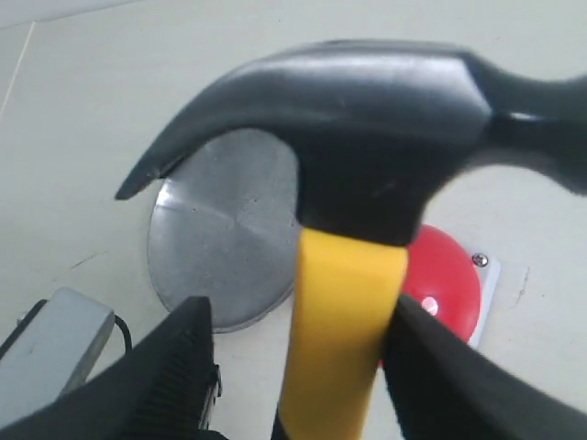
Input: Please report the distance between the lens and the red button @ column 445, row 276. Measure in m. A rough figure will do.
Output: Approximately 0.26 metres.
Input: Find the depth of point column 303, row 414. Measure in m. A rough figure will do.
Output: Point column 303, row 414 sits about 0.11 metres away.
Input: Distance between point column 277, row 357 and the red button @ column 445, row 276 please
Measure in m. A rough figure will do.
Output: It's about 0.17 metres.
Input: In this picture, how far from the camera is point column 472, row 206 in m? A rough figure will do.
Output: About 0.32 metres from the camera.
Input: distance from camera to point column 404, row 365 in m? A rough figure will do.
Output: I'd estimate 0.10 metres.
